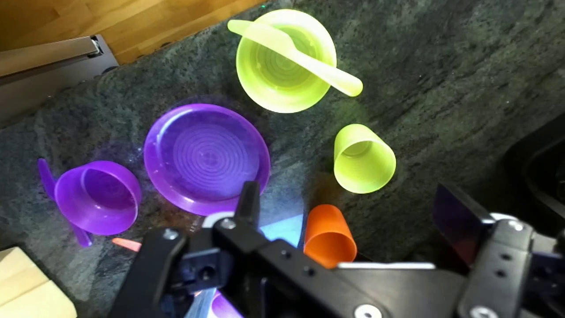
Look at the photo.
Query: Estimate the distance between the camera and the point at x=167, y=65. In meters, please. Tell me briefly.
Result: Approximately 0.436 metres.
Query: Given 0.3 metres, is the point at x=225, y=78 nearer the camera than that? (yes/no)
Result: No
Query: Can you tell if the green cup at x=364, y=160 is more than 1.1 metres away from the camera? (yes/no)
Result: No
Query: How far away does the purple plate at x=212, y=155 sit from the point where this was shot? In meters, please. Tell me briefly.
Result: It's 0.489 metres away.
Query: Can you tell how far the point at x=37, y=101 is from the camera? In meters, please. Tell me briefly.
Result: Its depth is about 0.928 metres.
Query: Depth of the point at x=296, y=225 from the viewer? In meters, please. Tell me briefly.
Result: Approximately 0.550 metres.
